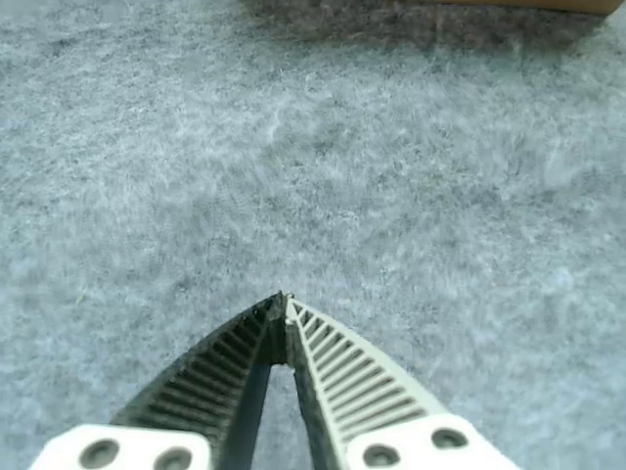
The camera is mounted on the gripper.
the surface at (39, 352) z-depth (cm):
14
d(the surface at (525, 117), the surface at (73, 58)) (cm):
17
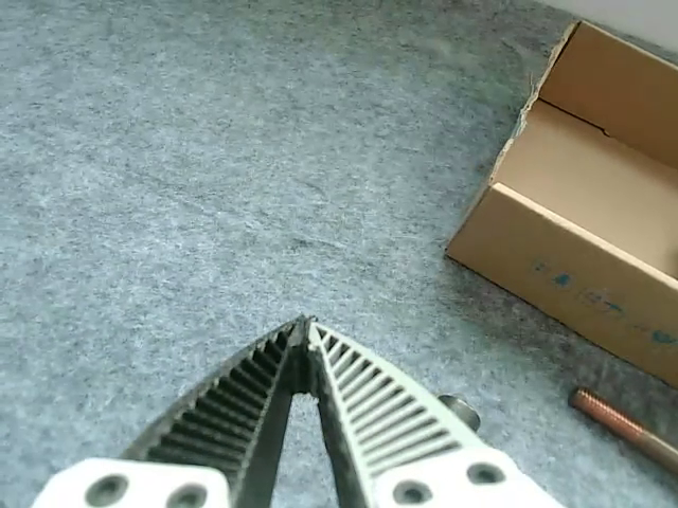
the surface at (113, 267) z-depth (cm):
20
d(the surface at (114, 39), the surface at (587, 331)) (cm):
29
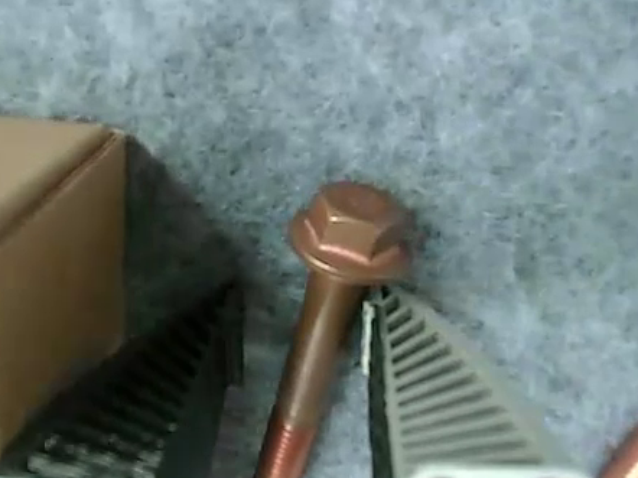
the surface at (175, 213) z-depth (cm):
12
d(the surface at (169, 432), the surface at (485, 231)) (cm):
6
